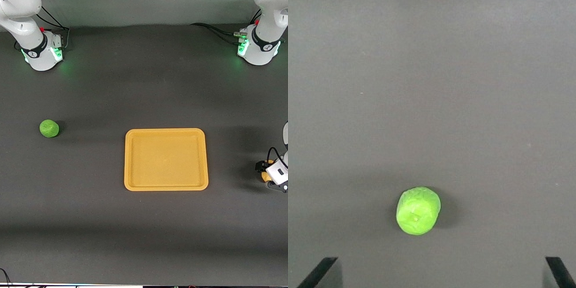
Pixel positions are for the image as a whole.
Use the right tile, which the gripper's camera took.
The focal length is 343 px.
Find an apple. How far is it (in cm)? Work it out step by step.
Location: (418, 210)
Opposite edges: (409, 234), (425, 186)
Span in pixels = √((425 − 409)² + (234 − 186)²) = 51 px
Physical span ≈ 8.3 cm
Depth = focal length × physical span ÷ span in pixels = 343 × 8.3 ÷ 51 = 55.8 cm
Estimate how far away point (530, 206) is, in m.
0.611
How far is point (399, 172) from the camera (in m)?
0.599
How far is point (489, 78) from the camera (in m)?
0.558
